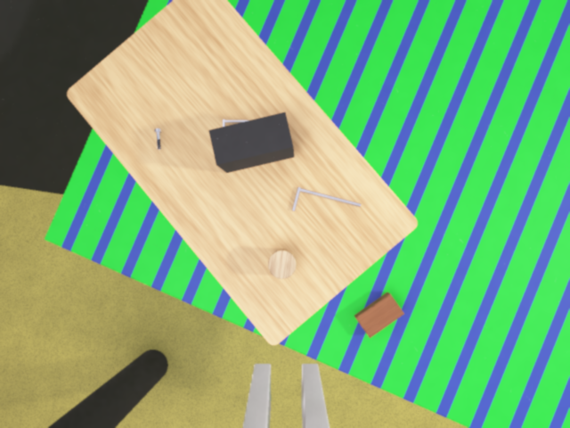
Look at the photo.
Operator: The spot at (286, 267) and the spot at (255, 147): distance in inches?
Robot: 5.8 inches
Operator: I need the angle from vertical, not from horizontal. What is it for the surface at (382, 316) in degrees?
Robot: 90°
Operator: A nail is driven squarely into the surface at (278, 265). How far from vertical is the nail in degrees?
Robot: 0°
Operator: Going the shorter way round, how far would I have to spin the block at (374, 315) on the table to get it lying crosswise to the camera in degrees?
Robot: 35°
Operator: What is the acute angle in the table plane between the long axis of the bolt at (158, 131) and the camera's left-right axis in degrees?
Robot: 86°
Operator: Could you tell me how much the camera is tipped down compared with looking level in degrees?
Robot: 87°
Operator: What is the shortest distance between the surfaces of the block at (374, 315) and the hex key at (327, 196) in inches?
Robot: 4.5 inches
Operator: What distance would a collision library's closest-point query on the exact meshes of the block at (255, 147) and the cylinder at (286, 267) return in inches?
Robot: 4.5 inches
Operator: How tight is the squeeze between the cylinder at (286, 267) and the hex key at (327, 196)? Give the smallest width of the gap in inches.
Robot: 2.0 inches
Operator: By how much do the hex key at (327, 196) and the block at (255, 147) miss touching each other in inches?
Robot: 1.6 inches
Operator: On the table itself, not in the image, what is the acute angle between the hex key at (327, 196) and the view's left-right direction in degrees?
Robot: 15°
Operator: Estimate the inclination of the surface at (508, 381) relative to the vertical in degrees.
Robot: 90°
